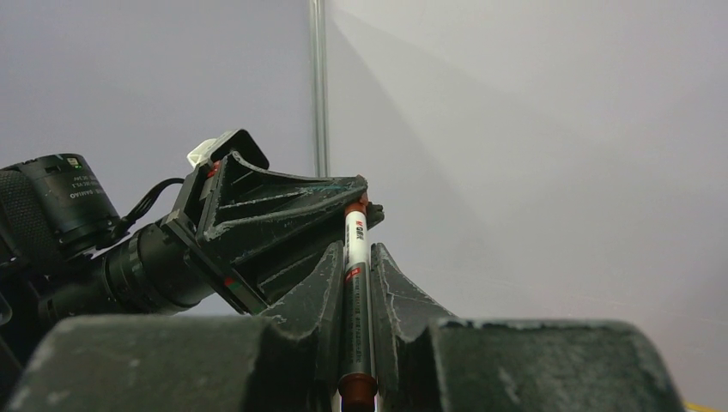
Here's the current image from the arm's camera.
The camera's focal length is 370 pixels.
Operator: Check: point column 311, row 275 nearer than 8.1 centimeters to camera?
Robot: no
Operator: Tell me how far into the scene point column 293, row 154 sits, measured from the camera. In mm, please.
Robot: 941 millimeters
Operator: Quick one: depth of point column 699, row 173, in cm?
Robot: 54.6 centimeters
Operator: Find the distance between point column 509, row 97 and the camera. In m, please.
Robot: 0.700 meters
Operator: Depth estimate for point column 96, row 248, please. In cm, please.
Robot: 22.8 centimeters
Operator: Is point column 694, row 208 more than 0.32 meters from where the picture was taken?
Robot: yes
